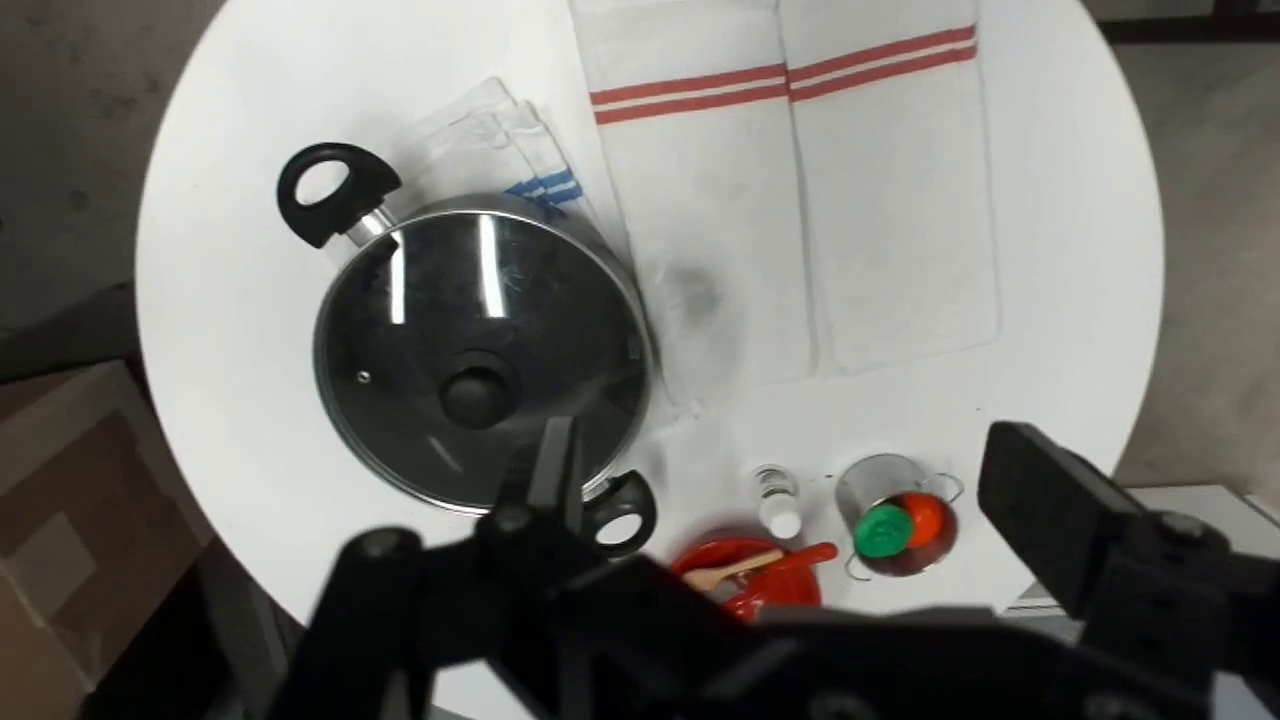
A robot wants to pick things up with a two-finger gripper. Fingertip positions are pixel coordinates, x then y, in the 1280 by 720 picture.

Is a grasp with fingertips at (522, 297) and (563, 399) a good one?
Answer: No

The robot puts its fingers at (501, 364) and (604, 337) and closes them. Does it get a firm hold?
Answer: No

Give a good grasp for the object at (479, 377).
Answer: [[422, 375], [540, 387]]

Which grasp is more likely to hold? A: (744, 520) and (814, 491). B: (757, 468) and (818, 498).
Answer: A

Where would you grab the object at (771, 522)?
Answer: [[747, 509], [805, 491]]

